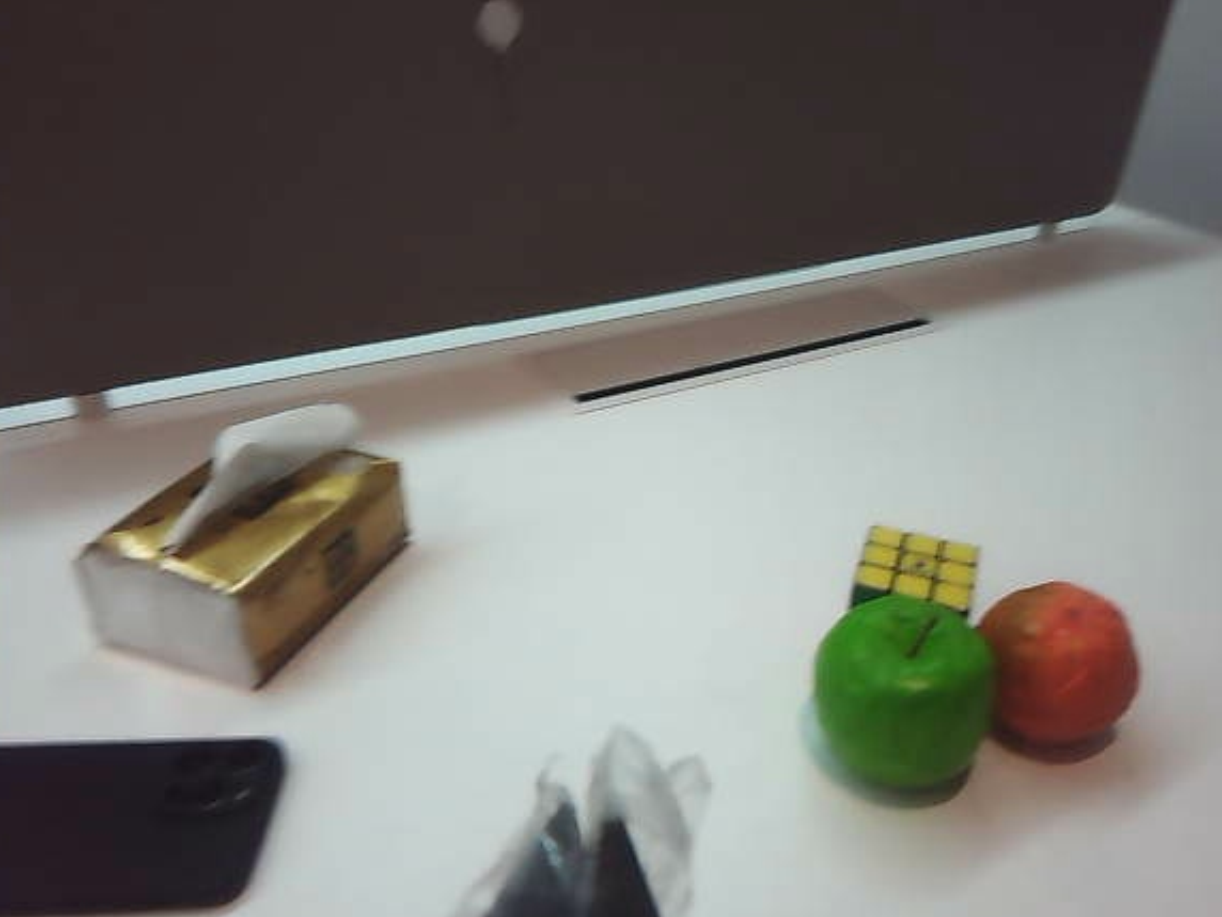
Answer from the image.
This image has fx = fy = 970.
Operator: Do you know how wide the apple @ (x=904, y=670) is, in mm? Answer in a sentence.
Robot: The physical width of the apple @ (x=904, y=670) comes out to 75 mm.
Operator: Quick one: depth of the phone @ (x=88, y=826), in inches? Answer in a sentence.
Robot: The phone @ (x=88, y=826) sits 15.5 in from the camera.
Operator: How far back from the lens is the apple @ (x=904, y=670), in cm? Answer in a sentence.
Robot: The estimated depth of the apple @ (x=904, y=670) from the camera is 41.1 cm.
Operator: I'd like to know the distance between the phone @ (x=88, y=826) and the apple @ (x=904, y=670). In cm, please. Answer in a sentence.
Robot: Measured point to point, the phone @ (x=88, y=826) and the apple @ (x=904, y=670) are 34.0 cm apart.
